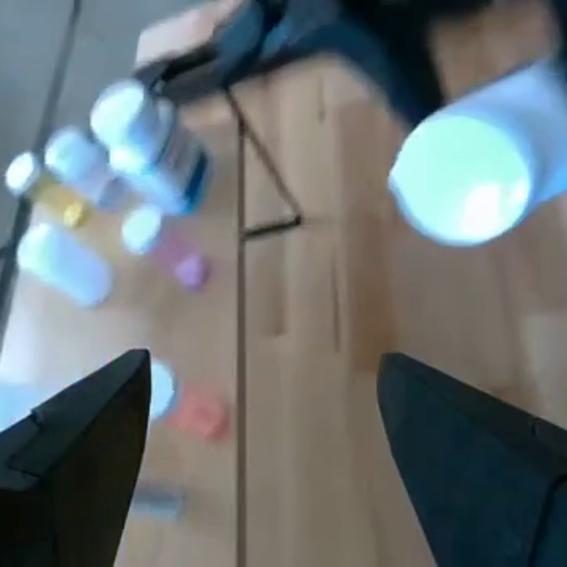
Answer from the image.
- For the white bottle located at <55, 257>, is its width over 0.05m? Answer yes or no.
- No
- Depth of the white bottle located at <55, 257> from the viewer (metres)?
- 0.320m
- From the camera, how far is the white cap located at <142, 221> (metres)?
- 0.280m
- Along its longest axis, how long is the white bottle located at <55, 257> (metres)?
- 0.067m
